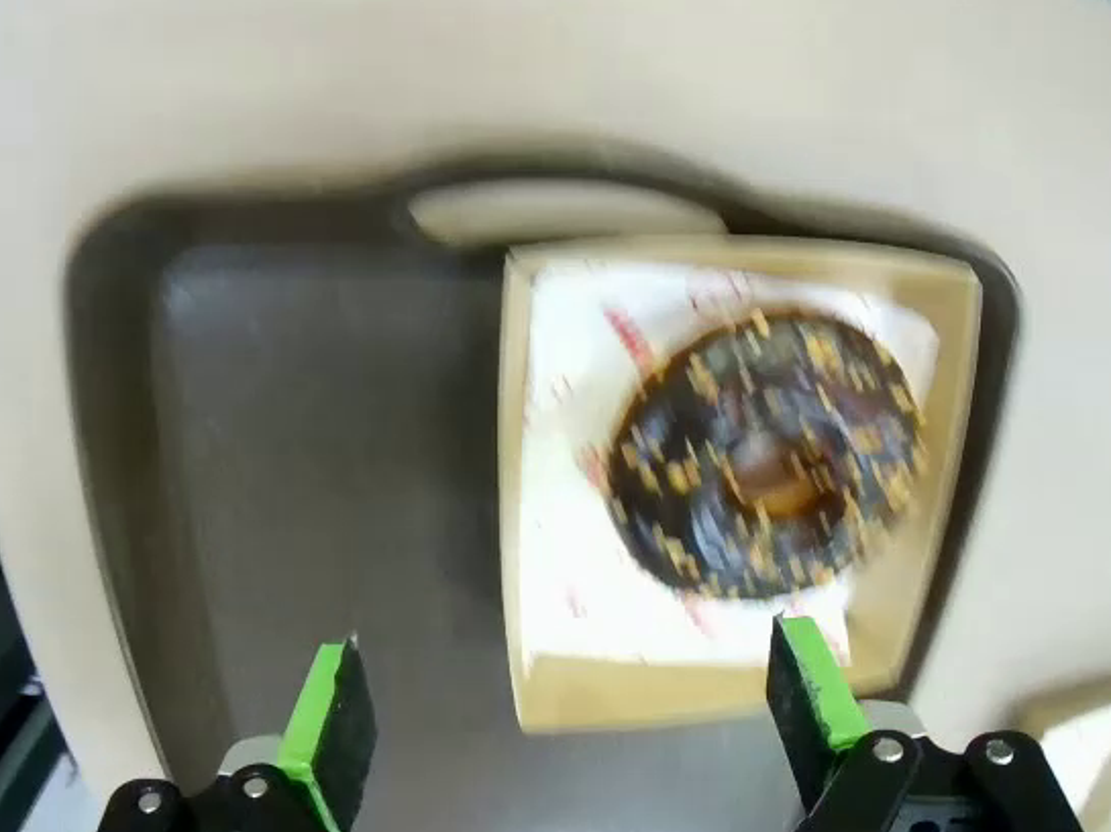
Which way sideways should the sprinkled donut at column 765, row 451 move so that it sits halfway across the photo horizontally?
Options: left | right
left
The gripper's maximum opening is 2.4 in. Is the sprinkled donut at column 765, row 451 too wide to go between the fingers?
Options: Yes | No
Yes
